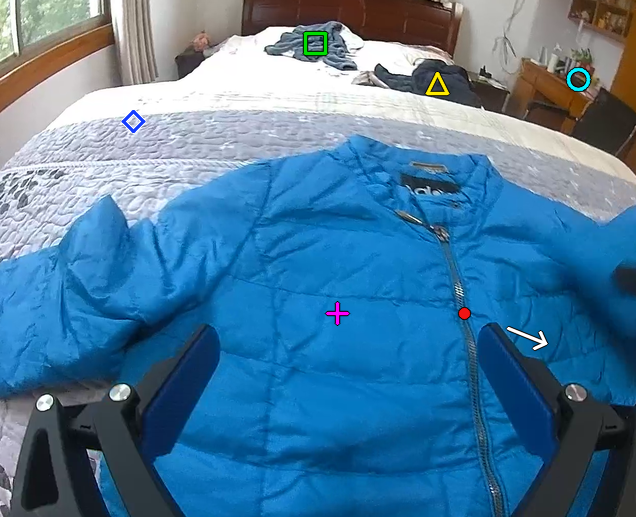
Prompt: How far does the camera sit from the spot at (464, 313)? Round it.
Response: 0.21 m

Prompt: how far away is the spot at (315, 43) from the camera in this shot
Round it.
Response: 1.77 m

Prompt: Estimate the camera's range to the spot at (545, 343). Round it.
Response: 0.19 m

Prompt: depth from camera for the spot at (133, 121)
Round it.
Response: 0.42 m

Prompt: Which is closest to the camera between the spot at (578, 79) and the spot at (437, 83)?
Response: The spot at (437, 83)

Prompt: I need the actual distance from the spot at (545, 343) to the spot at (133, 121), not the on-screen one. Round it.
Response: 0.61 m

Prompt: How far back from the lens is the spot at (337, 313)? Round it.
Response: 0.21 m

